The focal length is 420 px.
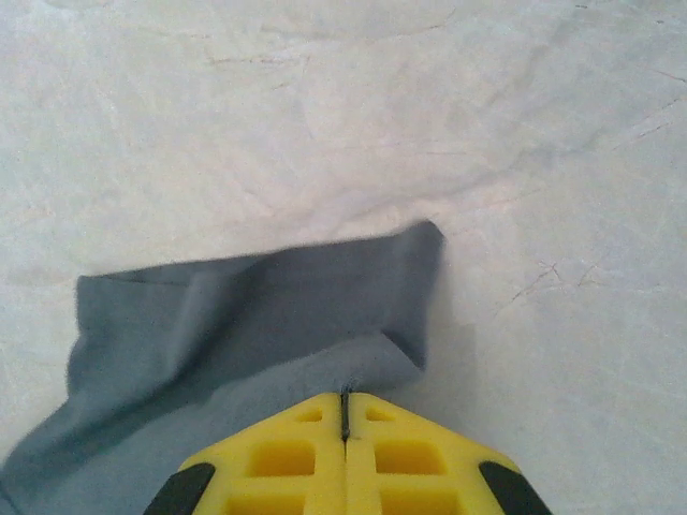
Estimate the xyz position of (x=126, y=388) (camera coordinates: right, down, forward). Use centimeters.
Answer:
(-10.6, 6.5, 20.9)

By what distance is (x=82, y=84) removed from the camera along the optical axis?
9.28 inches

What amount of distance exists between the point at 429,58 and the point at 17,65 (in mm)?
236

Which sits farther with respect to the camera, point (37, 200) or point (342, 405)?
point (37, 200)

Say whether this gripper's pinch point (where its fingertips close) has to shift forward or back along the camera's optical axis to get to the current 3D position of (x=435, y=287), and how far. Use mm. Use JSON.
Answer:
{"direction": "forward", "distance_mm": 101}

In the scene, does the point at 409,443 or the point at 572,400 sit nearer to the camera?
the point at 409,443

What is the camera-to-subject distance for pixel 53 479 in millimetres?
215

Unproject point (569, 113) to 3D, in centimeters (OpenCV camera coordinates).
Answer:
(10.3, -6.5, 18.7)

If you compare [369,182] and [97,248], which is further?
[97,248]

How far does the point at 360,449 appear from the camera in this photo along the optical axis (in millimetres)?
68

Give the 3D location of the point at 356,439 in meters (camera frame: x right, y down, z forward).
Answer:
(0.003, 0.030, 0.070)

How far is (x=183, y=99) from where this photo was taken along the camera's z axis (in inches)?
8.79

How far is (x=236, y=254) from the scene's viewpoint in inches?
8.39

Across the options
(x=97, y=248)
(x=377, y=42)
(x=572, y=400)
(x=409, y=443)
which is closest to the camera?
(x=409, y=443)

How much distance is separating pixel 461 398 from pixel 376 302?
0.190 ft

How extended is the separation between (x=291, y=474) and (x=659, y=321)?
0.177 meters

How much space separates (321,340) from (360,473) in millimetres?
137

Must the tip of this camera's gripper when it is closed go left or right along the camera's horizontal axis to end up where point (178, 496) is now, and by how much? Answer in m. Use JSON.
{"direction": "left", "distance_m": 0.023}

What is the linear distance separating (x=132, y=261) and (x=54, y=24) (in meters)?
0.148

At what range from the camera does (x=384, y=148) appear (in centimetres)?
20.2

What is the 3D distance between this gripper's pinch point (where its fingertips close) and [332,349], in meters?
0.098

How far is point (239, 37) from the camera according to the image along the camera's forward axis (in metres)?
0.219

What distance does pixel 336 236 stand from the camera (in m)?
0.204

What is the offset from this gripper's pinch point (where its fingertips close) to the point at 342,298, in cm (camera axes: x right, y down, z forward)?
(0.1, -1.6, 10.6)

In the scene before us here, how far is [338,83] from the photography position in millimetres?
207

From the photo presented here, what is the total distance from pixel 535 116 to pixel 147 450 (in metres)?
0.241

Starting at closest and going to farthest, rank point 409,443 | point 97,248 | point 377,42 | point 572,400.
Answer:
point 409,443 → point 572,400 → point 377,42 → point 97,248
